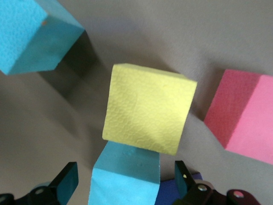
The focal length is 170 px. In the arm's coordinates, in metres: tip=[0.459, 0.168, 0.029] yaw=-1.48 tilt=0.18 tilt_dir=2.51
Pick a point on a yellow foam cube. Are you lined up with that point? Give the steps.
Yellow foam cube: pixel (147, 107)
Spot straight below the gripper: (126, 163)
Gap right in the image ≈ 0.022 m
Gap up in the image ≈ 0.066 m
Image right, in the arm's axes = (cos(yaw), sin(yaw)) = (cos(-1.48), sin(-1.48)) = (0.091, -0.996)
Image up, in the arm's axes = (-sin(yaw), cos(yaw)) = (0.996, 0.091)
Move = gap right * image right + gap up * image up = 0.022 * (0.091, -0.996) + 0.066 * (0.996, 0.091) = (0.068, -0.016) m
Goal = tip + move = (0.459, 0.168) + (0.068, -0.016) = (0.527, 0.152) m
Length of the move = sqrt(0.068^2 + (-0.016)^2) = 0.070 m
Lined up (within 0.02 m)? 0.070 >= 0.02, so no
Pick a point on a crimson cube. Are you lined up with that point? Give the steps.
Crimson cube: pixel (239, 115)
Spot straight below the gripper: (126, 163)
Gap right in the image ≈ 0.090 m
Gap up in the image ≈ 0.059 m
Image right, in the arm's axes = (cos(yaw), sin(yaw)) = (cos(-1.48), sin(-1.48)) = (0.091, -0.996)
Image up, in the arm's axes = (-sin(yaw), cos(yaw)) = (0.996, 0.091)
Move = gap right * image right + gap up * image up = 0.090 * (0.091, -0.996) + 0.059 * (0.996, 0.091) = (0.067, -0.084) m
Goal = tip + move = (0.459, 0.168) + (0.067, -0.084) = (0.526, 0.084) m
Length of the move = sqrt(0.067^2 + (-0.084)^2) = 0.107 m
Lined up (within 0.02 m)? 0.107 >= 0.02, so no
